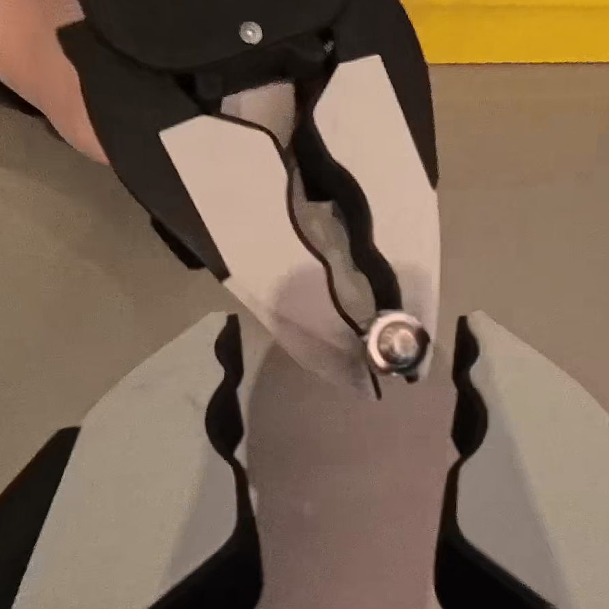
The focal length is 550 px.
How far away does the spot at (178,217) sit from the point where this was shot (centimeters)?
14.7 cm.

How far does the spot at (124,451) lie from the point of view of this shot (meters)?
0.088 m.

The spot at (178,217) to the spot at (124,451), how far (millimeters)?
74 mm.

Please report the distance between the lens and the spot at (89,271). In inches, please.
11.7 in.

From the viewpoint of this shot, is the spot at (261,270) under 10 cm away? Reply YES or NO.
NO.

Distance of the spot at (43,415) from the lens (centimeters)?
27.8 cm.

